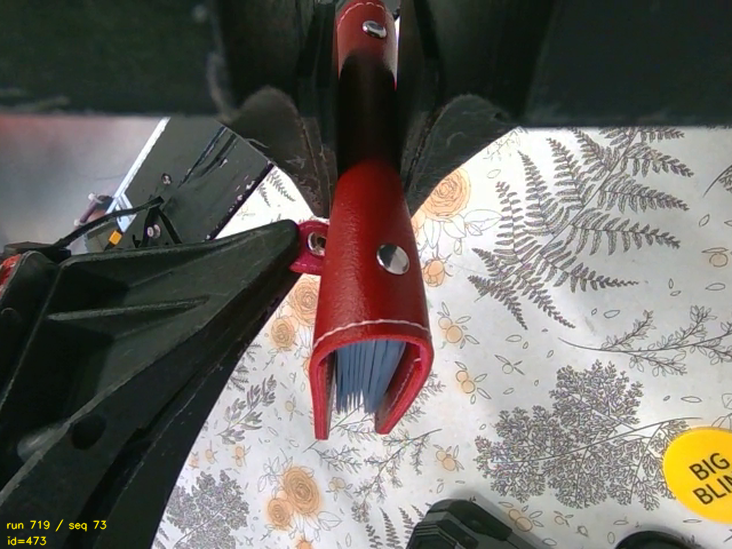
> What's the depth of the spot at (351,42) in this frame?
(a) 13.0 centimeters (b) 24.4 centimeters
a
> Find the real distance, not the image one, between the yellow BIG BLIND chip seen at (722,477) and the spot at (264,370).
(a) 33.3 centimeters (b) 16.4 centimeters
a
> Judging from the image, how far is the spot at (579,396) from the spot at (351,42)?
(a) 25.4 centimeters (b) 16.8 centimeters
a
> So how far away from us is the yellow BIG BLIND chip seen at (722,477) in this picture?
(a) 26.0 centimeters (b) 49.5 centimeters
a
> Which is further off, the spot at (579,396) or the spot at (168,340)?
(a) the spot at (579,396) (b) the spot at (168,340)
a
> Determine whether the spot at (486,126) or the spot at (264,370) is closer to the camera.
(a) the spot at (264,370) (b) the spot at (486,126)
b
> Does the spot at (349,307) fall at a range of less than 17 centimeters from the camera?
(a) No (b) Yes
b
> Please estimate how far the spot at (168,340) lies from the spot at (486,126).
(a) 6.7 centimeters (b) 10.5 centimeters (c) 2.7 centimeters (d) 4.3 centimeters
b
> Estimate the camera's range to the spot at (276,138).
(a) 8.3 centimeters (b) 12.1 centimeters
a
